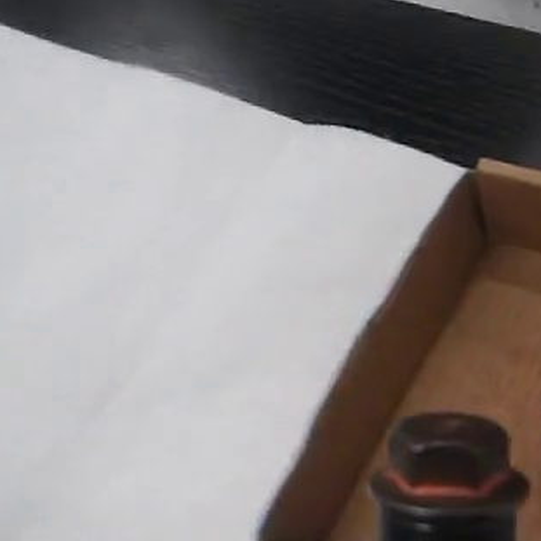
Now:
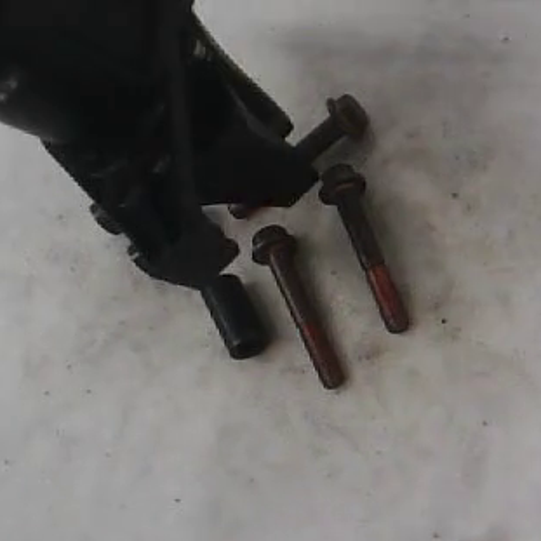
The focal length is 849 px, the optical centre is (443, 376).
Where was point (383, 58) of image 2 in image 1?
out of view
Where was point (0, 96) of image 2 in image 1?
moved
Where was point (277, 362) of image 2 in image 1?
out of view
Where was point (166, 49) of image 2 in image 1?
moved
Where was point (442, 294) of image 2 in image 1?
out of view
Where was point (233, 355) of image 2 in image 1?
out of view
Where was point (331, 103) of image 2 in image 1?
out of view
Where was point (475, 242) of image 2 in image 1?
out of view
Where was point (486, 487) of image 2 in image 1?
out of view
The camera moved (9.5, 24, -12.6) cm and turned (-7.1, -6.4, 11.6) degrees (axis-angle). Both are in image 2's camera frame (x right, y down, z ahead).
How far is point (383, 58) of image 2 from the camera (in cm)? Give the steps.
Match in image 1: out of view, so can't triangulate
Depth ≈ 37.1 cm
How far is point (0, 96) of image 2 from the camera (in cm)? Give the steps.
Match in image 1: it moved, so can't triangulate
Depth ≈ 22.8 cm
